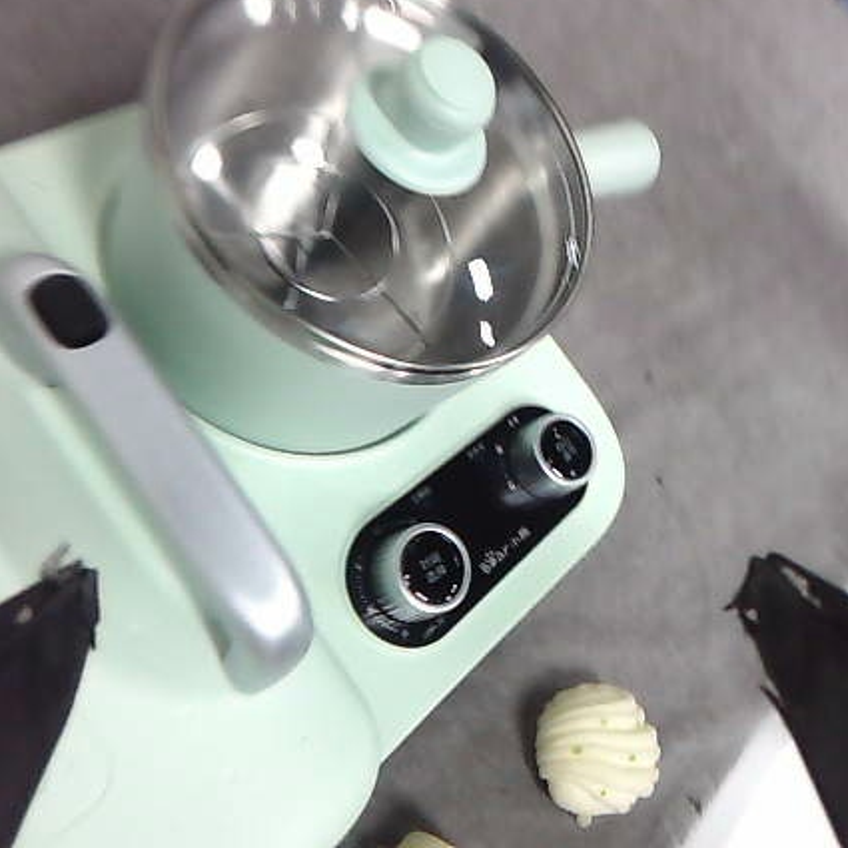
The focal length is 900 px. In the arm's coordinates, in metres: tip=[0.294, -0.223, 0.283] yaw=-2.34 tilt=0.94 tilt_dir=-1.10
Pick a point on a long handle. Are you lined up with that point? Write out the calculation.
Long handle: pixel (56, 324)
Where the gripper would land, going straight down: (183, 744)
Error right in the picture ≈ -0.056 m
Error up in the picture ≈ 0.099 m
Picture right, in the arm's axes = (cos(yaw), sin(yaw)) = (cos(-2.34), sin(-2.34)) = (-0.696, -0.718)
Picture up, in the arm's axes = (-sin(yaw), cos(yaw)) = (0.718, -0.696)
Move = error right × picture right + error up × picture up = -0.056 × (-0.696, -0.718) + 0.099 × (0.718, -0.696) = (0.110, -0.029) m
New position = tip + move = (0.294, -0.223) + (0.110, -0.029) = (0.404, -0.252) m
Length of the move = √(0.110² + (-0.029)²) = 0.114 m
Lined up (within 0.02 m)? 0.114 ≥ 0.02, so no
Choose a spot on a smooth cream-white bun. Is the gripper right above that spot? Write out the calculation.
Smooth cream-white bun: pixel (597, 743)
Where the gripper would land, going straight down: (183, 744)
Error right in the picture ≈ 0.187 m
Error up in the picture ≈ 0.018 m
Picture right, in the arm's axes = (cos(yaw), sin(yaw)) = (cos(-2.34), sin(-2.34)) = (-0.696, -0.718)
Picture up, in the arm's axes = (-sin(yaw), cos(yaw)) = (0.718, -0.696)
Move = error right × picture right + error up × picture up = 0.187 × (-0.696, -0.718) + 0.018 × (0.718, -0.696) = (-0.117, -0.147) m
New position = tip + move = (0.294, -0.223) + (-0.117, -0.147) = (0.177, -0.370) m
Length of the move = √((-0.117)² + (-0.147)²) = 0.188 m
Lined up (within 0.02 m)? 0.188 ≥ 0.02, so no
